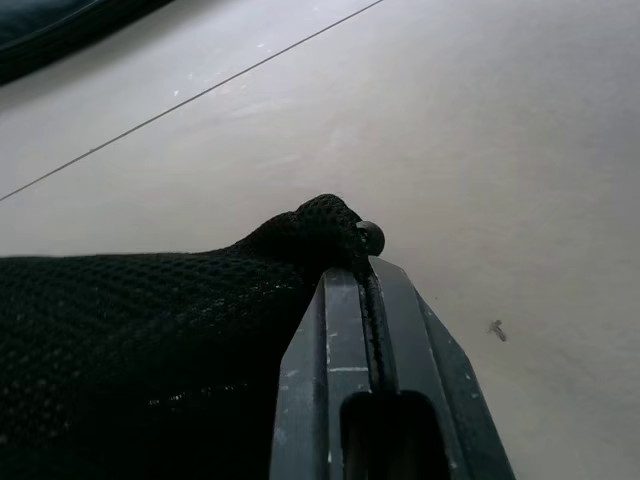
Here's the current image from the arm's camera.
The range from the camera to the surface at 418,372 is 2.4 inches.
Of the surface at 425,306 and the surface at 69,111, the camera is closer to the surface at 425,306.
The surface at 266,272 appears at a camera distance of 3.9 inches.
Weighing the surface at 474,384 against the surface at 373,158 for camera distance, the nearer is the surface at 474,384.
The distance from the camera to the surface at 240,70 is 9.9 inches.
The vector from the surface at 425,306 to the surface at 69,111 has a length of 10.0 inches.
The surface at 373,158 and the surface at 240,70 are 4.4 inches apart.
The actual distance between the surface at 474,384 and the surface at 266,272 is close to 2.1 inches.
